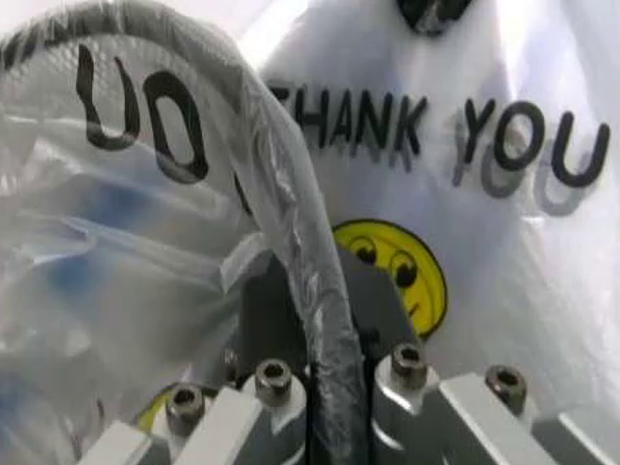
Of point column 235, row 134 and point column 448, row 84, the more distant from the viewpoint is point column 448, row 84.
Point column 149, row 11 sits 13.0 centimeters from the camera.
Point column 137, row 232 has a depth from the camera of 15.5 centimeters.
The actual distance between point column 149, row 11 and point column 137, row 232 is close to 5.8 centimeters.
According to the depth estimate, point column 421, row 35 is 31.6 centimeters from the camera.
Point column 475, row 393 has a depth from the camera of 8.1 centimeters.
